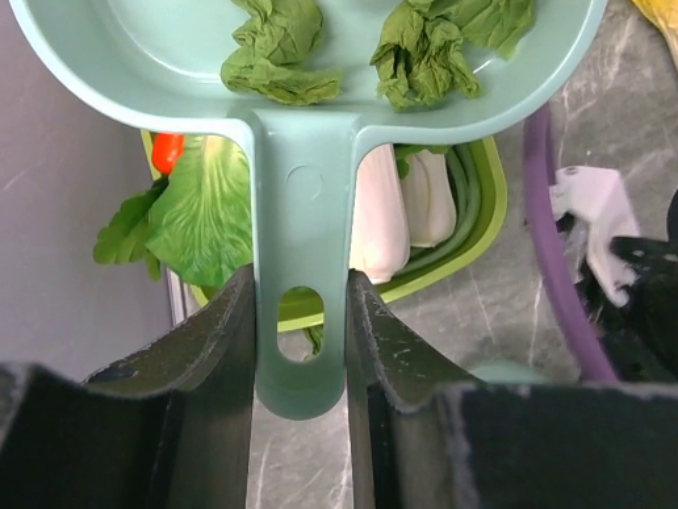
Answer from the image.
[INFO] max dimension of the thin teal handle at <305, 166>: 8.6 cm
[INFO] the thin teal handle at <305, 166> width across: 2.4 cm
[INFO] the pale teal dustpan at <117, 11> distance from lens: 14.4 cm
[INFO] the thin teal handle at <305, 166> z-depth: 12.9 cm
